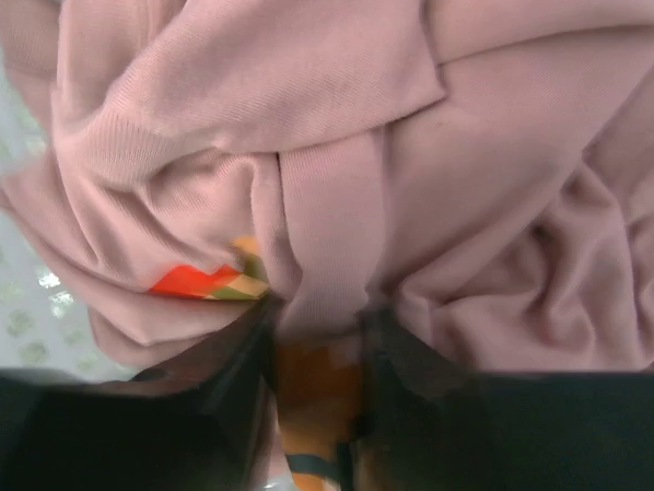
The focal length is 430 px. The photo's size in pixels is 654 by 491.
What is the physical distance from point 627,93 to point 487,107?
3.8 centimetres

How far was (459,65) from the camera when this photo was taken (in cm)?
11.4

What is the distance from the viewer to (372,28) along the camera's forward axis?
10.4cm

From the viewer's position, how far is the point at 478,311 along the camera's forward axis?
0.403 ft

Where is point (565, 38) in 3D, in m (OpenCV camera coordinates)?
(0.062, -0.054, 0.109)

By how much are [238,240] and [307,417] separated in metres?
0.05

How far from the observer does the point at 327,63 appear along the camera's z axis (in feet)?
0.34

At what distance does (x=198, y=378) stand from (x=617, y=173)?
12.5 cm

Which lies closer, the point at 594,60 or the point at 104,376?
the point at 594,60

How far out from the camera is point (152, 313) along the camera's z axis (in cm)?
13.3

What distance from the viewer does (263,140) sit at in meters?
0.11

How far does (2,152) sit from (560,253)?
0.20 metres

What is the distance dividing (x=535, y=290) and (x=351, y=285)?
56 mm

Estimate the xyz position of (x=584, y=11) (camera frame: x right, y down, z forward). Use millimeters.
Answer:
(64, -59, 105)

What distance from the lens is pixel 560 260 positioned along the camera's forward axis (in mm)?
124

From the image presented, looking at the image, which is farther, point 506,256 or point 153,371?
point 506,256

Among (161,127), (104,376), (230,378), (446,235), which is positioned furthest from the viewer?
(104,376)

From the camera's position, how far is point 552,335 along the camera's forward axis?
0.407 ft

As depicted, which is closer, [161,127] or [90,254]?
[161,127]

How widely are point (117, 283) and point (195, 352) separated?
0.187 ft

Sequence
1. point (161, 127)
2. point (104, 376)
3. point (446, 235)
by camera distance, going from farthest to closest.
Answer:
point (104, 376)
point (446, 235)
point (161, 127)

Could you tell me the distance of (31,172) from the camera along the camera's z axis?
133 millimetres

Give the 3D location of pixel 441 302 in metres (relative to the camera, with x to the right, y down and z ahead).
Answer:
(0.034, 0.017, 0.127)
